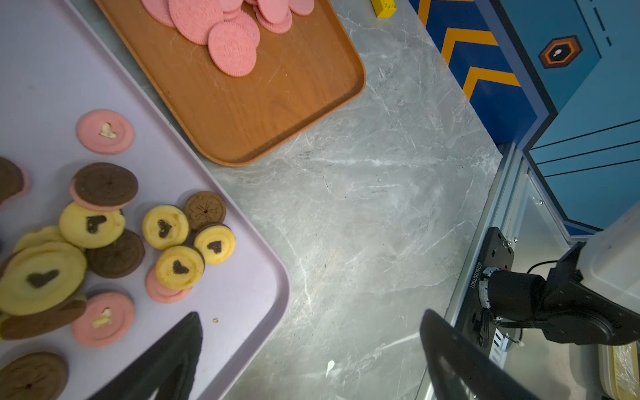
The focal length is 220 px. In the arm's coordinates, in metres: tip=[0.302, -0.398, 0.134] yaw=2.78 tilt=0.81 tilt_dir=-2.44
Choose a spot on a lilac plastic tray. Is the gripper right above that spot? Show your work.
Lilac plastic tray: at (51, 69)
Where the gripper would land: (253, 285)
Gap right in the image ≈ -0.148 m
Gap up in the image ≈ 0.143 m
Image right, in the arm's axes = (cos(yaw), sin(yaw)) = (cos(2.78), sin(2.78)) = (-0.935, 0.354)
Image up, in the arm's axes = (-sin(yaw), cos(yaw)) = (-0.354, -0.935)
Move = gap right × image right + gap up × image up = -0.148 × (-0.935, 0.354) + 0.143 × (-0.354, -0.935) = (0.088, -0.186) m
Target = tip + move = (0.302, -0.398) + (0.088, -0.186) = (0.390, -0.584) m
Length of the move = √(0.088² + (-0.186)²) = 0.206 m
Lined up (within 0.02 m)? 0.206 ≥ 0.02, so no
